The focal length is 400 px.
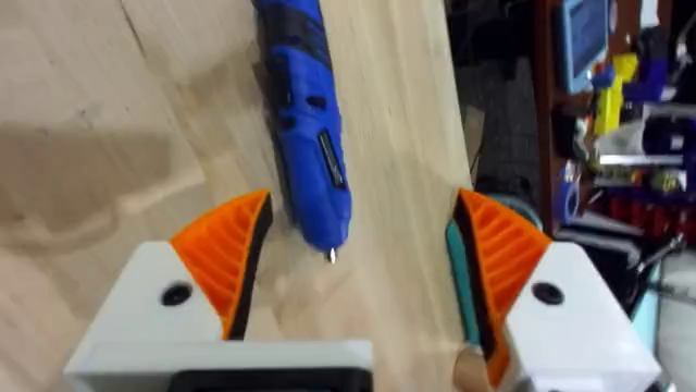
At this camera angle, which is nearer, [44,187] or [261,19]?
[44,187]

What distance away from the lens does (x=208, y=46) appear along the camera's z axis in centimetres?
15.5

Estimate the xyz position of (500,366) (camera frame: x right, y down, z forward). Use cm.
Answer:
(4.2, 5.0, 11.3)

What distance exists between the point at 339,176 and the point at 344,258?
83mm

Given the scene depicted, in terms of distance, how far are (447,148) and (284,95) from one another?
0.524ft

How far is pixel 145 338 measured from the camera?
101 mm

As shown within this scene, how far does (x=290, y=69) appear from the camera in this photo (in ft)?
0.56

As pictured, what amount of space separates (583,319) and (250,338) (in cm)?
18.2

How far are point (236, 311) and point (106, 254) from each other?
75 millimetres

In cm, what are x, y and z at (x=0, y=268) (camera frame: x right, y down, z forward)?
(-12.1, 2.7, 13.6)

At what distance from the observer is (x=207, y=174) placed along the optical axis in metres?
0.17

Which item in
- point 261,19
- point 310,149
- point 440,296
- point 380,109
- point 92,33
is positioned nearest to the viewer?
point 92,33

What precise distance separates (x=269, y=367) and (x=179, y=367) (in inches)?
0.84

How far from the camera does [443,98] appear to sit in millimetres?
272

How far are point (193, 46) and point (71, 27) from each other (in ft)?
0.13

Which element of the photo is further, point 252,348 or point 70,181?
point 70,181

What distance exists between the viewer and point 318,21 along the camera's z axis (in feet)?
0.58

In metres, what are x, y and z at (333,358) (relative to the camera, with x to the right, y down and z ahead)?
(-0.004, 0.038, 0.090)

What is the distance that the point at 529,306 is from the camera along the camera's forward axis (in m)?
0.12

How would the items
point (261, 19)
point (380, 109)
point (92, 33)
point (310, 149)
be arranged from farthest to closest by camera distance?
point (380, 109) > point (310, 149) > point (261, 19) > point (92, 33)

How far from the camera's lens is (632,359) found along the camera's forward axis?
0.326 feet

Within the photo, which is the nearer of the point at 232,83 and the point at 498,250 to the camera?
the point at 498,250

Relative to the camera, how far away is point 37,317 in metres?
0.15
